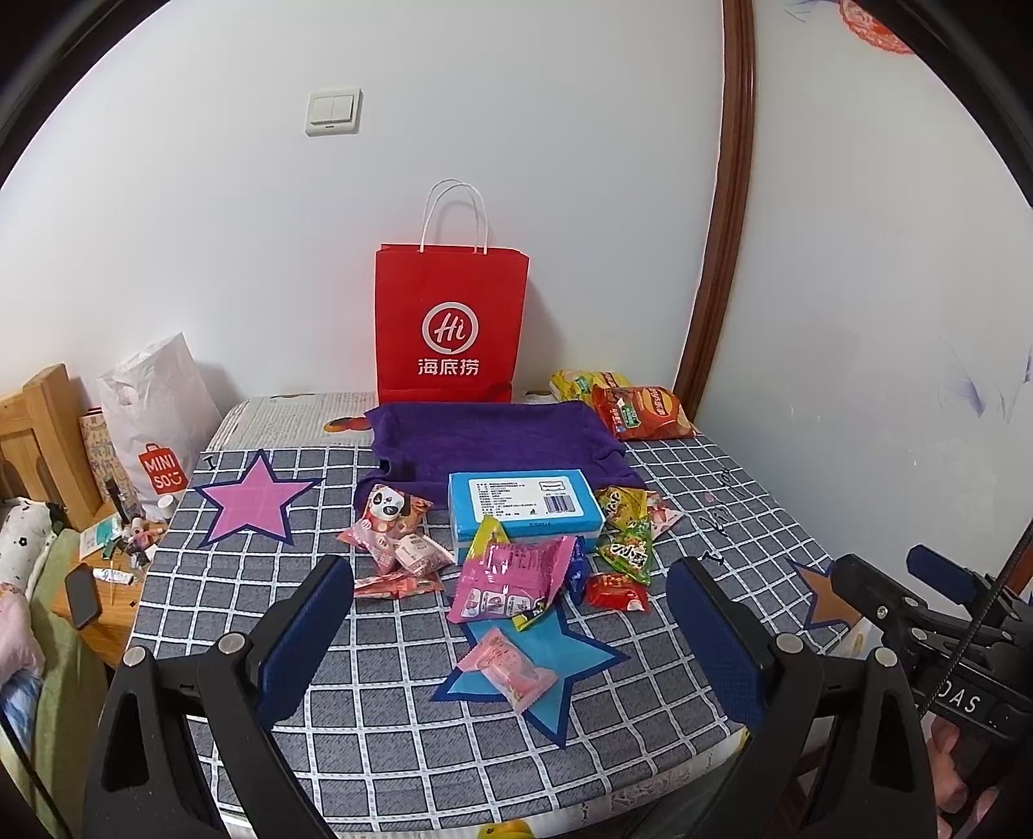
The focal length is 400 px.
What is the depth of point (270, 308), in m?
0.570
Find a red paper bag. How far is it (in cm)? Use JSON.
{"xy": [450, 323], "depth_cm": 56.9}
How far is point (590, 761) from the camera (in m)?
0.229
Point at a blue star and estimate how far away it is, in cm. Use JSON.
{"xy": [574, 651], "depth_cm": 32.1}
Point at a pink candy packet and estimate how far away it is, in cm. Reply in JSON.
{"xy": [507, 670], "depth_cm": 28.7}
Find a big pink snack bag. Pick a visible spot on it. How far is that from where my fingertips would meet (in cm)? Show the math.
Where the fingertips would meet: at (509, 550), depth ≈ 13.1 cm
Big pink snack bag: at (511, 574), depth ≈ 33.1 cm
Forward = object depth − fingertip depth = 33.1 − 13.1 = 20.0 cm
Right of the fingertips ≈ 0.1 cm
Down from the fingertips ≈ 7.5 cm
Total distance = √(forward² + right² + down²) = √(20.0² + 0.1² + 7.5²) = 21.4 cm
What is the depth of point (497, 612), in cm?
32.8
